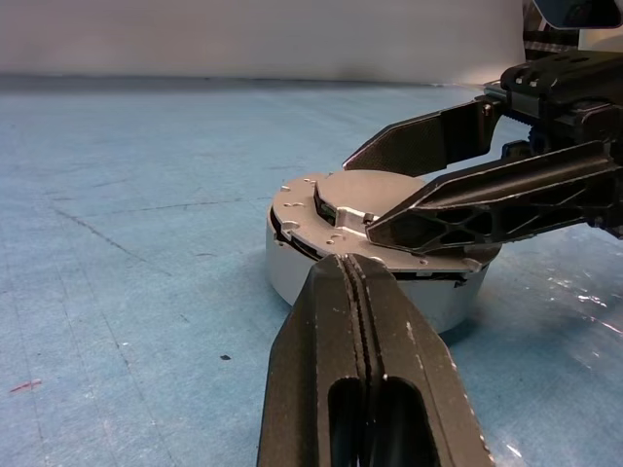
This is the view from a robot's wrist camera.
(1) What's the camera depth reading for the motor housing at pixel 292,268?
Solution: ~5.6 inches
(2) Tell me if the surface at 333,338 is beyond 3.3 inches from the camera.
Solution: No
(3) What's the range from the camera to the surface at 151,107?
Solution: ~17.0 inches
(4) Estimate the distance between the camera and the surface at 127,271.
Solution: ~6.7 inches
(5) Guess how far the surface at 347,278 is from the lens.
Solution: ~3.3 inches
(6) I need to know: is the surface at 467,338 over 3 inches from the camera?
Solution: Yes
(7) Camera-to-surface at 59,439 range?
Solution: ~4.1 inches
